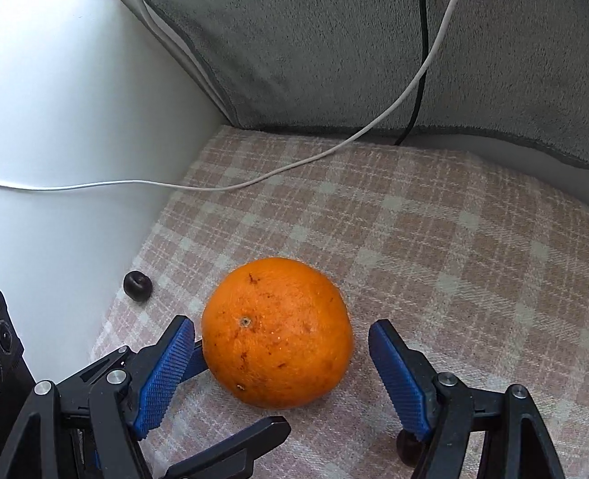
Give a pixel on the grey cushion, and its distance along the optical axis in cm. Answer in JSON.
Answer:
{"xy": [345, 40], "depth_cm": 13.8}

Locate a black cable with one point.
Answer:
(418, 99)

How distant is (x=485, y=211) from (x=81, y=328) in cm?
35.9

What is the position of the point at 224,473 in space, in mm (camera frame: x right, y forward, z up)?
(-24, 72, -85)

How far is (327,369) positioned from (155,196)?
245 millimetres

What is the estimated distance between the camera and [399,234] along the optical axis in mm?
151

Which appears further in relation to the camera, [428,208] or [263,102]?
[263,102]

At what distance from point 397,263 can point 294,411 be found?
0.322 feet

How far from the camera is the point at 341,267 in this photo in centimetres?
15.8

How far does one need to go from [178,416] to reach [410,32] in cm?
27.5

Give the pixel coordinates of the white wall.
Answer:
[29,122]

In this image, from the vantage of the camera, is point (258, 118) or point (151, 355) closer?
point (151, 355)

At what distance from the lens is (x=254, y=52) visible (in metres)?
0.183

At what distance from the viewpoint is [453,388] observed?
0.066 meters

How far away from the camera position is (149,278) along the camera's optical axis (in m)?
0.222

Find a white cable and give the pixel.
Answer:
(277,171)

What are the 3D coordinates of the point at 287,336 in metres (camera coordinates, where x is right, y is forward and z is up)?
(-0.002, 0.100, -0.036)

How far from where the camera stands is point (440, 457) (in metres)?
0.042

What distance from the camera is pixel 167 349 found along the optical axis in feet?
0.274

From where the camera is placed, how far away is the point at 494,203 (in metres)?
0.131

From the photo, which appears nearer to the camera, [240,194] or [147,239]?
[240,194]
